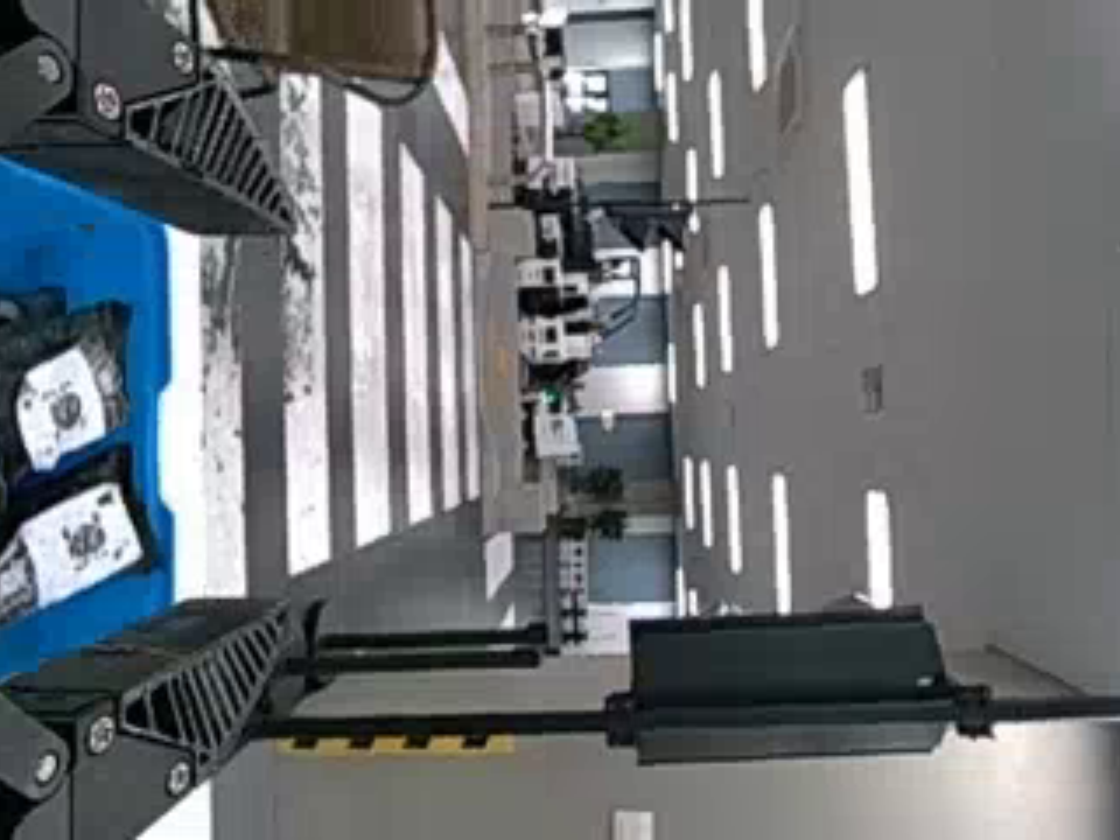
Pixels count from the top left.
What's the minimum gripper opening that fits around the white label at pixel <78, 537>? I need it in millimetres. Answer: 59
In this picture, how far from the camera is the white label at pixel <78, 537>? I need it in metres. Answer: 0.46
